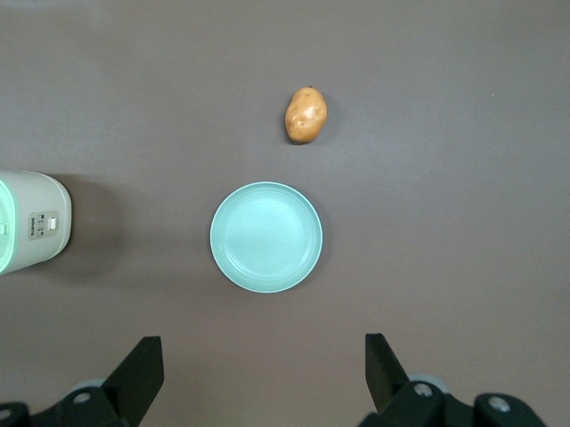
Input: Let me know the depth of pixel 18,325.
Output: 64.7 centimeters.
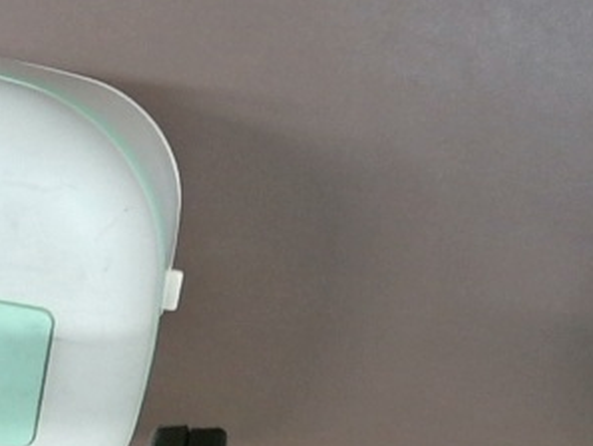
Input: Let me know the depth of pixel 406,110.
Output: 39.2 centimeters.
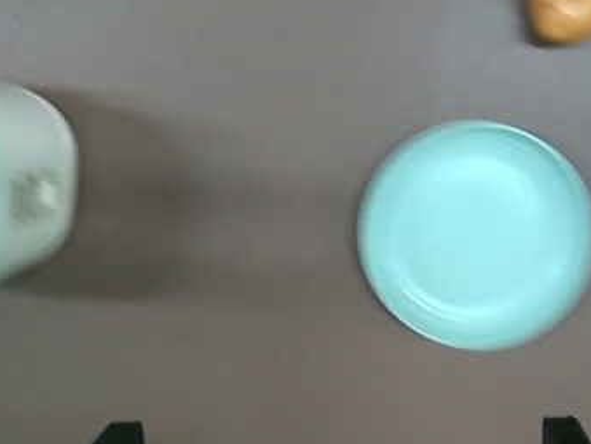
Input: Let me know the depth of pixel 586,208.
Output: 54.9 centimeters.
